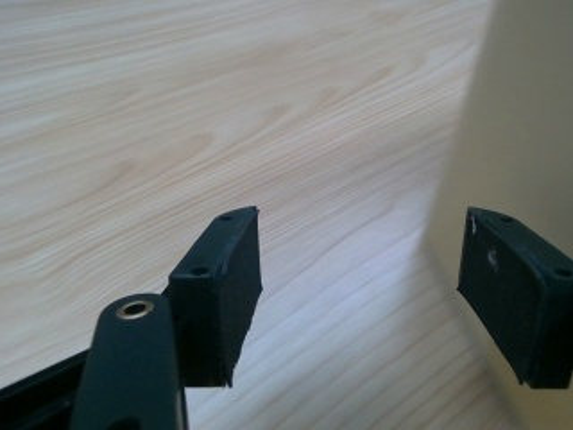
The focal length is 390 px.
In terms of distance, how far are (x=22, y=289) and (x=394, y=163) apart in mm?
171

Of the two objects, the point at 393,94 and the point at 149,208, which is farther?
the point at 393,94

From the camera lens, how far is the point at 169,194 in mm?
186

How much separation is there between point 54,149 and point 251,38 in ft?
0.509

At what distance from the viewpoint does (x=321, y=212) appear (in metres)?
0.178

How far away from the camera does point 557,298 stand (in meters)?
0.065

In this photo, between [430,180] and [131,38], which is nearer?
[430,180]

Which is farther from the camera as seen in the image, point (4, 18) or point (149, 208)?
point (4, 18)

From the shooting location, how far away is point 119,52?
27.1 cm

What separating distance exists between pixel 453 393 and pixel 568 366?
0.216ft

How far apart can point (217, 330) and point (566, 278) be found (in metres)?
0.064

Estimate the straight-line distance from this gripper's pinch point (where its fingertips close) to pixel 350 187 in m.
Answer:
0.081

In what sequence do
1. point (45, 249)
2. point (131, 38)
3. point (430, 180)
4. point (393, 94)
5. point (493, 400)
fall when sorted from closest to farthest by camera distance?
point (493, 400)
point (45, 249)
point (430, 180)
point (393, 94)
point (131, 38)

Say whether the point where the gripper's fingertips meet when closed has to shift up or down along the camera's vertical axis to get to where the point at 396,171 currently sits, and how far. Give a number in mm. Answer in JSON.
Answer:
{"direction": "up", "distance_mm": 30}

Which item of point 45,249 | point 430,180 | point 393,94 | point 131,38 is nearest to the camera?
point 45,249

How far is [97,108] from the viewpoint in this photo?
230 millimetres

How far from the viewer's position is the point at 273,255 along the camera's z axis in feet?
0.536

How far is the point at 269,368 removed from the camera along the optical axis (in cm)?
13.3

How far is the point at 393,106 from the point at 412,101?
1.5 cm

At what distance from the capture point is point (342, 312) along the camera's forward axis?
0.146m

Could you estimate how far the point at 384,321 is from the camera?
0.469 ft

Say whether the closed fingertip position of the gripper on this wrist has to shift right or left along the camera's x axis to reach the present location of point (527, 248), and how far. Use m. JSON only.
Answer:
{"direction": "right", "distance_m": 0.029}

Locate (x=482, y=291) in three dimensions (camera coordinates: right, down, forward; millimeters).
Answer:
(47, 18, 88)

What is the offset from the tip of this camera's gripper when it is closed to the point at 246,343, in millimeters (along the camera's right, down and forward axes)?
(-34, 37, 27)

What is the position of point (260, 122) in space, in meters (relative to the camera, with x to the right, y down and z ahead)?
(-0.014, -0.052, 0.222)

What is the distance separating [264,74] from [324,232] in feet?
0.441

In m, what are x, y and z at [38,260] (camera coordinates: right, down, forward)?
(-0.098, 0.018, 0.163)
